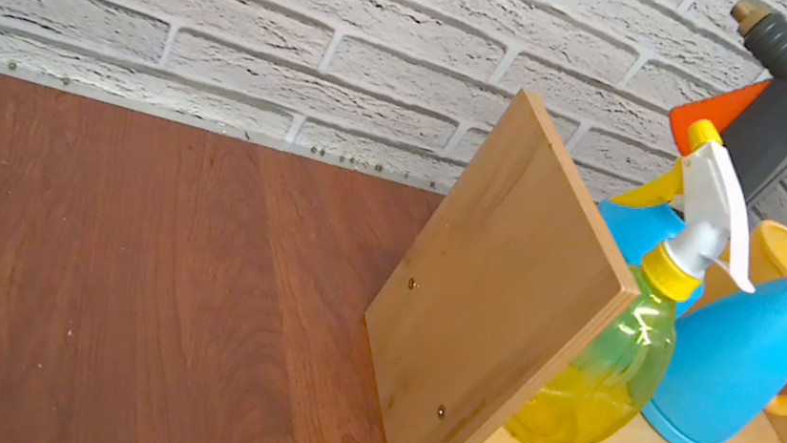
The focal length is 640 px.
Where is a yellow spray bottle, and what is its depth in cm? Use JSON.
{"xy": [603, 389], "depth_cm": 37.0}
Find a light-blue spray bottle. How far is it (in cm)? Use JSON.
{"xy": [749, 337], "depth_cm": 43.0}
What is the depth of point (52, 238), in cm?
42.8
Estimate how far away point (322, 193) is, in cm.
59.4
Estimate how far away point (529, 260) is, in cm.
35.7
